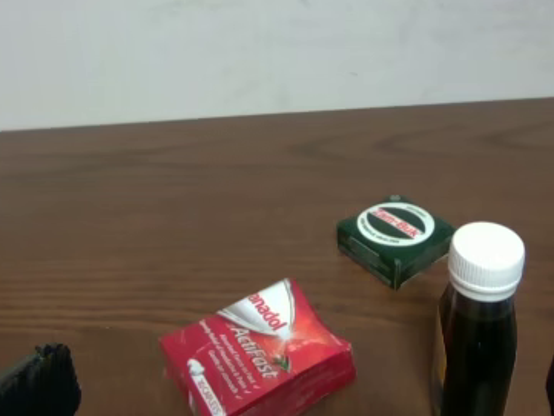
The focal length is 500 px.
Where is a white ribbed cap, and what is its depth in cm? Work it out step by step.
Location: (485, 247)
Endpoints: (486, 223), (486, 301)
Size in the image = 301 − 223 = 78 px
Real size ≈ 3.4 cm
Depth = focal length × real size / size in the image = 500 × 3.4 / 78 = 21.8 cm
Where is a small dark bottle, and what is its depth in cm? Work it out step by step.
Location: (474, 347)
Endpoints: (436, 329), (516, 337)
Size in the image = √((516 − 436)² + (337 − 329)²) = 80 px
Real size ≈ 3.4 cm
Depth = focal length × real size / size in the image = 500 × 3.4 / 80 = 21.2 cm
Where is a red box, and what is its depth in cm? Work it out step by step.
Location: (257, 359)
Endpoints: (189, 401), (326, 329)
Size in the image = √((326 − 189)² + (401 − 329)²) = 155 px
Real size ≈ 8.1 cm
Depth = focal length × real size / size in the image = 500 × 8.1 / 155 = 26.1 cm
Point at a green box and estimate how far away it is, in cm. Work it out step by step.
Location: (393, 237)
Endpoints: (361, 212), (430, 263)
Size in the image = √((430 − 361)² + (263 − 212)²) = 86 px
Real size ≈ 6.4 cm
Depth = focal length × real size / size in the image = 500 × 6.4 / 86 = 37.2 cm
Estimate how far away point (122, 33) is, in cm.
59.4
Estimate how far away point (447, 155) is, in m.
0.502
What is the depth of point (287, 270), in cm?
37.6
